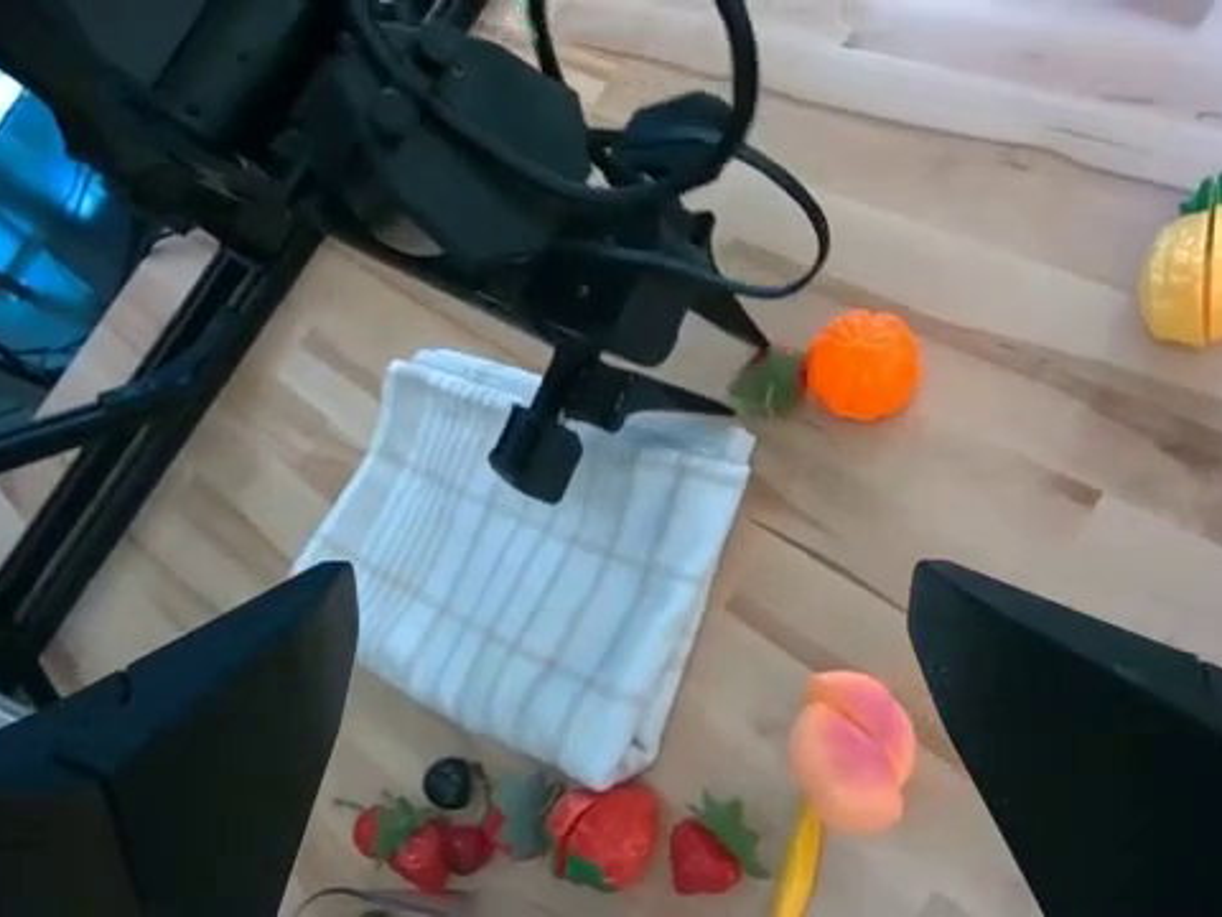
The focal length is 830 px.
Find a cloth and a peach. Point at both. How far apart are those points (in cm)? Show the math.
Cloth: at (528, 599), depth ≈ 41.9 cm
Peach: at (851, 729), depth ≈ 32.6 cm
Difference across the image ≈ 13.8 cm
Depth difference = 41.9 - 32.6 = 9.3 cm
Distance = √(difference across the image² + depth difference²) = √(13.8² + 9.3²) = 16.6 cm
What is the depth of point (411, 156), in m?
0.24
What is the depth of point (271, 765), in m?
0.08
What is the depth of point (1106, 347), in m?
0.37
